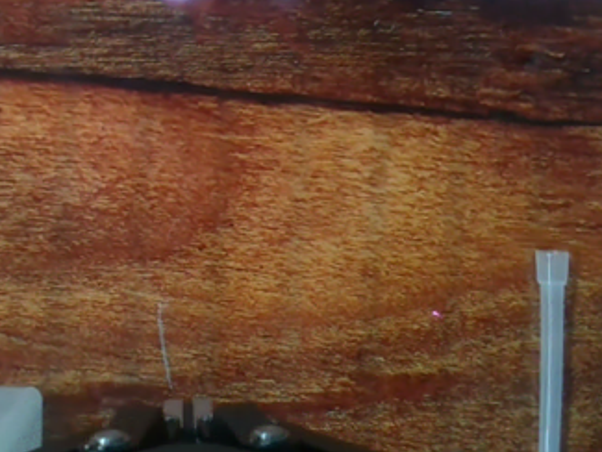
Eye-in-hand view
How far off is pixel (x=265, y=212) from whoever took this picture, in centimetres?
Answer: Its depth is about 42.7 centimetres.
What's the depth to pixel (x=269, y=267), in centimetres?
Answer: I'd say 42.9 centimetres.
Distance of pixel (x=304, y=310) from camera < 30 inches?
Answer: Yep.
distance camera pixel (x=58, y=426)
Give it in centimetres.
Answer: Roughly 42.1 centimetres from the viewpoint.
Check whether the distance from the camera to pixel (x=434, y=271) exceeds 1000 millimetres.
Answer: Nope.
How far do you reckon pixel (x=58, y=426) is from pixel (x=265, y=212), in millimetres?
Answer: About 152 millimetres apart.
